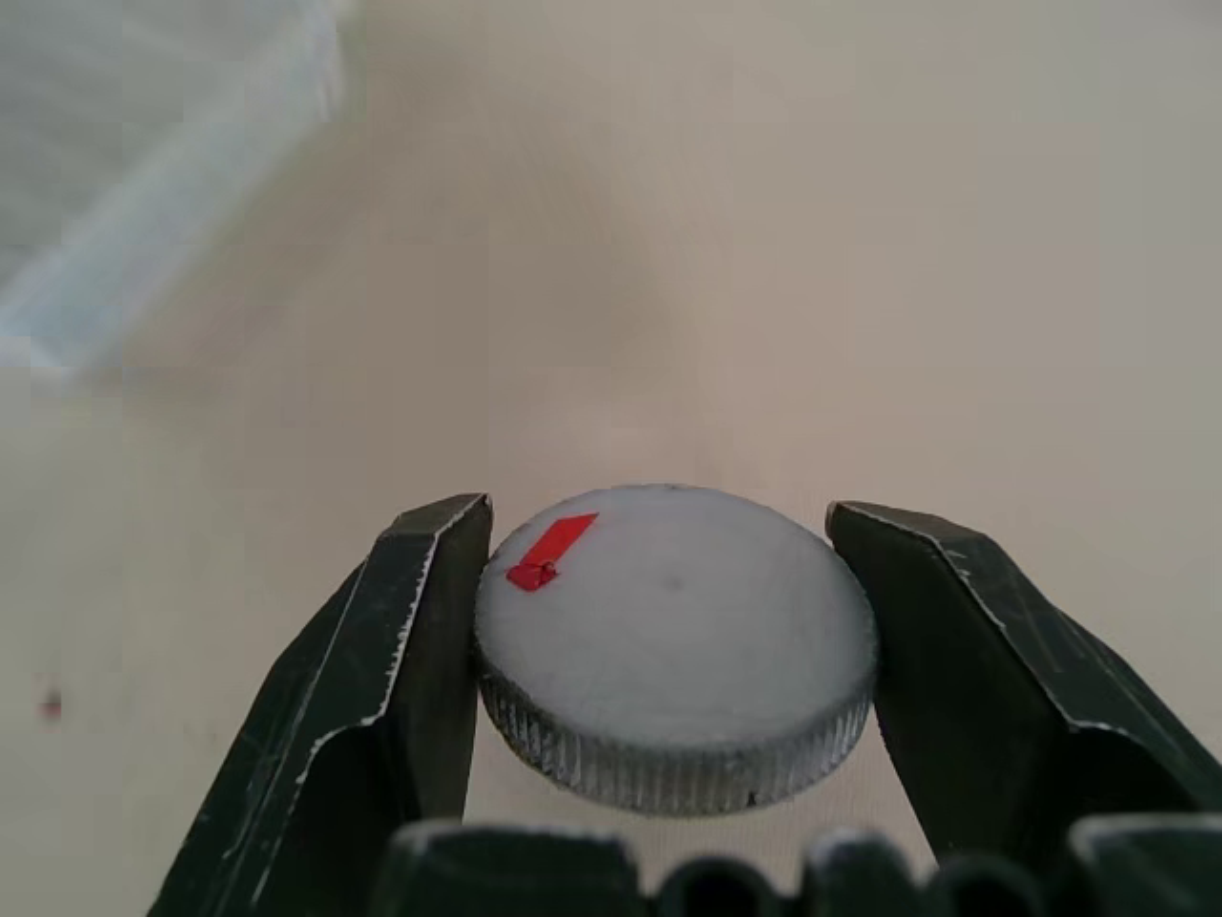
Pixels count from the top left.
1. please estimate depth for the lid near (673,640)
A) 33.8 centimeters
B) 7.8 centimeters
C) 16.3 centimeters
B)
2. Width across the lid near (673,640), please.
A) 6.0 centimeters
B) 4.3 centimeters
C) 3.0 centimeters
B)
